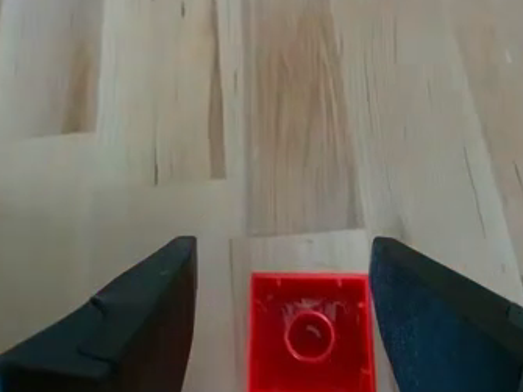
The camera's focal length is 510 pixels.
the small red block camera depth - 128 millimetres
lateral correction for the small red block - 6 millimetres to the right
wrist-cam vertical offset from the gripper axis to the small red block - 32 millimetres down
